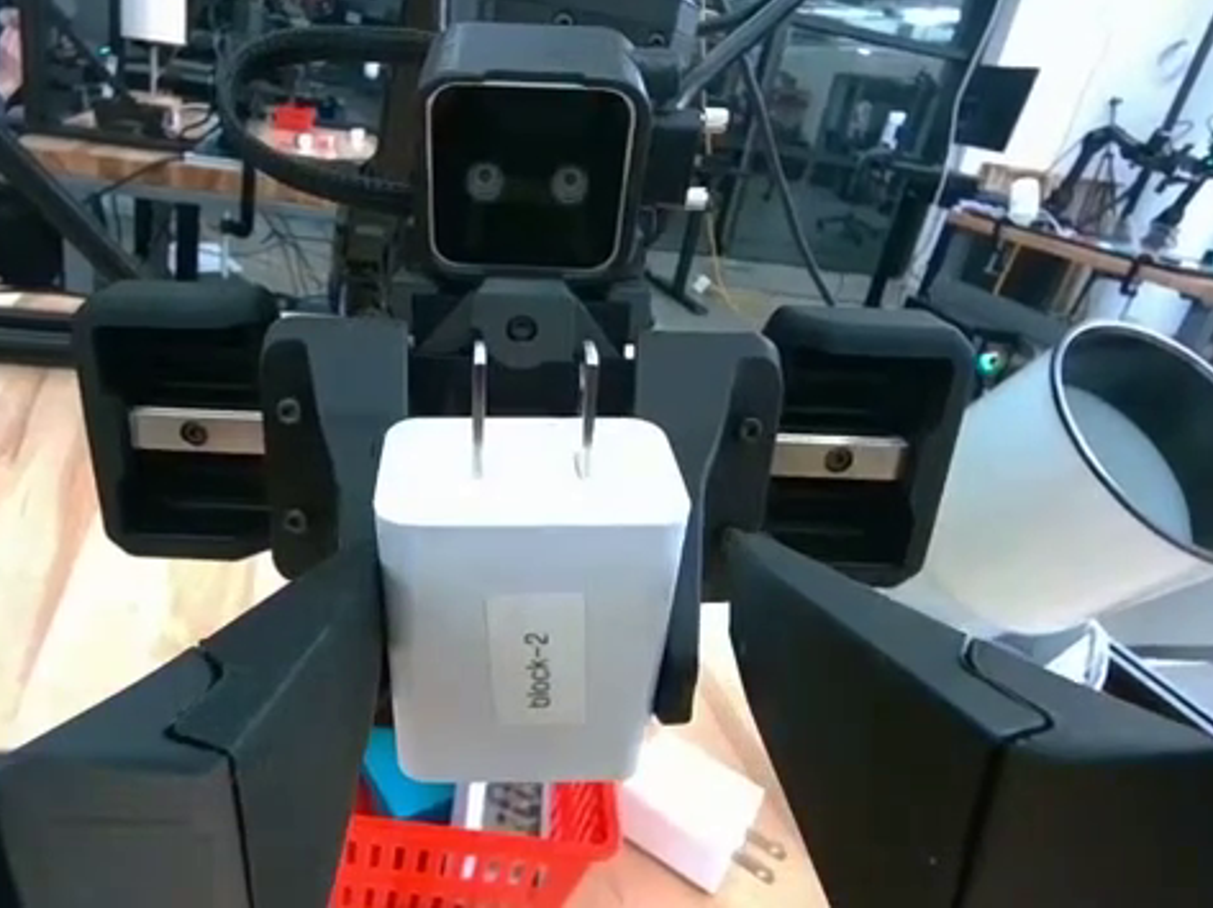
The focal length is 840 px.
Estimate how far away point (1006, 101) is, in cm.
353.0
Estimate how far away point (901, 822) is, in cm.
7.0
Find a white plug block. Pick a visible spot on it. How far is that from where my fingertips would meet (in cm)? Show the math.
Where the fingertips would meet: pixel (575, 581), depth ≈ 10.9 cm
White plug block: pixel (532, 550), depth ≈ 9.6 cm
Forward = object depth − fingertip depth = 9.6 − 10.9 = -1.3 cm
Right of the fingertips ≈ -0.6 cm
Down from the fingertips ≈ -0.6 cm
Distance = √(forward² + right² + down²) = √((-1.3)² + (-0.6)² + (-0.6)²) = 1.6 cm
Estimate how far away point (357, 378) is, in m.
0.154
